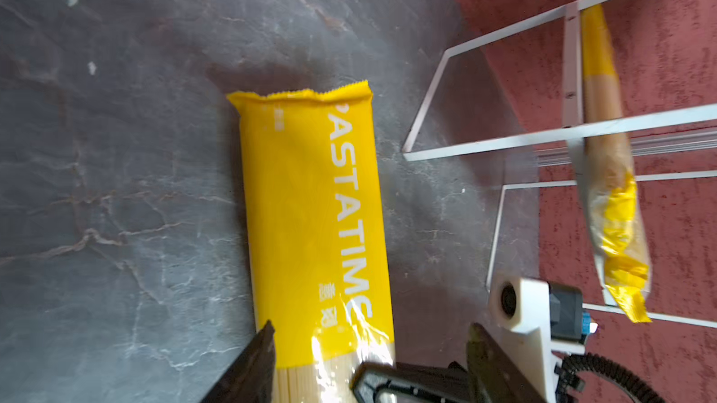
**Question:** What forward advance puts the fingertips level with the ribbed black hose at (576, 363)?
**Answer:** 5.1 centimeters

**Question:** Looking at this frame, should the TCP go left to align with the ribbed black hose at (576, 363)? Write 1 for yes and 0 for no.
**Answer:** 0

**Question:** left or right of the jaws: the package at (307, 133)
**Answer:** left

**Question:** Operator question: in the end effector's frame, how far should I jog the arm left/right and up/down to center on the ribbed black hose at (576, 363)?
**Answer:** right 12.4 centimeters, then down 9.3 centimeters

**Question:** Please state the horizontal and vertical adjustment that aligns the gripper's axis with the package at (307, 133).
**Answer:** left 3.8 centimeters, then up 2.6 centimeters

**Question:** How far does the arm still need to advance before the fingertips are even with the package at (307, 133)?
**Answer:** 10.5 centimeters

